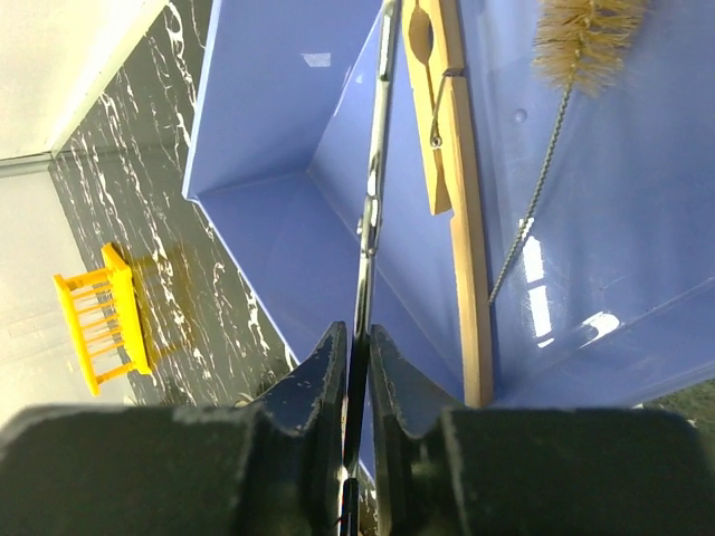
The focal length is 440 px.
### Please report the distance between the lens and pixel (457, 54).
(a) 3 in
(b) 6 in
b

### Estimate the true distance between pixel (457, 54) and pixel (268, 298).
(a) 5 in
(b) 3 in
a

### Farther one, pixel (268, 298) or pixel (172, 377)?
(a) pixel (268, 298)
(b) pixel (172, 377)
b

